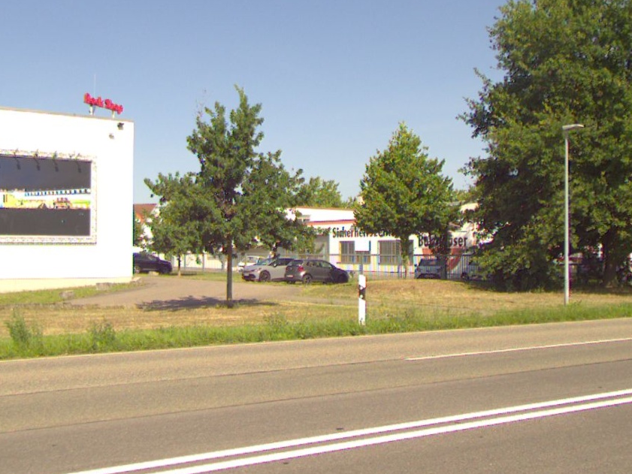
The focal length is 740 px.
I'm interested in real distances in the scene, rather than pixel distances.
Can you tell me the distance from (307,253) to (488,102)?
63.7ft

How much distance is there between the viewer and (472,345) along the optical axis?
11519 millimetres

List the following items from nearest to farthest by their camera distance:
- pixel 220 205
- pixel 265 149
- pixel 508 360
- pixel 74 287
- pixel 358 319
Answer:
pixel 508 360 → pixel 358 319 → pixel 220 205 → pixel 265 149 → pixel 74 287

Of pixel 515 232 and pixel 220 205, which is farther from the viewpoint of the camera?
pixel 515 232

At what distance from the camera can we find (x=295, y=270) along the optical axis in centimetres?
4089

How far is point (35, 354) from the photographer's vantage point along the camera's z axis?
10.2 metres

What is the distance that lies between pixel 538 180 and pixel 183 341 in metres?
24.4

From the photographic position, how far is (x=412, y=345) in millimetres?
11476

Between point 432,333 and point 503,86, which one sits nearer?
point 432,333

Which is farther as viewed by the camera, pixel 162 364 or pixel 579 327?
pixel 579 327

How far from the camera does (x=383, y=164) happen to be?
120ft

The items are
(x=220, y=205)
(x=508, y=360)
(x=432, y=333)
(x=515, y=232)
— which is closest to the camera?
(x=508, y=360)

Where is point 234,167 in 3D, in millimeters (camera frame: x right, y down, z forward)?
(-2456, -2012, 22005)

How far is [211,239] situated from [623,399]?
57.8 ft

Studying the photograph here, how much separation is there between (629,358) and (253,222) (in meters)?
13.5

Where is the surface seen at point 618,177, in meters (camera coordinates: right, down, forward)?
(11.92, -2.28, 31.58)

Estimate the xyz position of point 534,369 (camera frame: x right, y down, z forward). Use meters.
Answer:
(2.44, 1.45, 8.86)

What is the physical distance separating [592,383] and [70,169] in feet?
110

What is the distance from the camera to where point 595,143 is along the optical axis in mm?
31763

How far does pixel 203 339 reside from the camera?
1227cm

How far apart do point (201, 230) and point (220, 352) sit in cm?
1131

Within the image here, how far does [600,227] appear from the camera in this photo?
119 feet

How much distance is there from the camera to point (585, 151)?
107 feet
